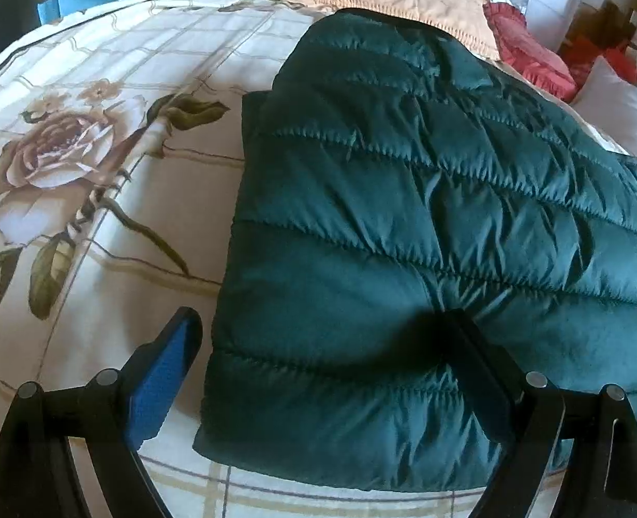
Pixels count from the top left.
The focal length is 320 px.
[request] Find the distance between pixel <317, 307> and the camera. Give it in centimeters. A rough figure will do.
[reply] 10 cm.
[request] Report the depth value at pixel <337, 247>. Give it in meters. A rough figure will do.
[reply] 0.11 m.
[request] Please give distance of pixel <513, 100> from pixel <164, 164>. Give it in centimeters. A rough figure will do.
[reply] 23 cm.
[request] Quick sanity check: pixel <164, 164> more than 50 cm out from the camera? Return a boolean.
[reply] False
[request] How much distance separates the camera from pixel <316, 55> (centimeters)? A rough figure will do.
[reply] 15 cm.
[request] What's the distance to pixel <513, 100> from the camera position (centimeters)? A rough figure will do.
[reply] 14 cm.
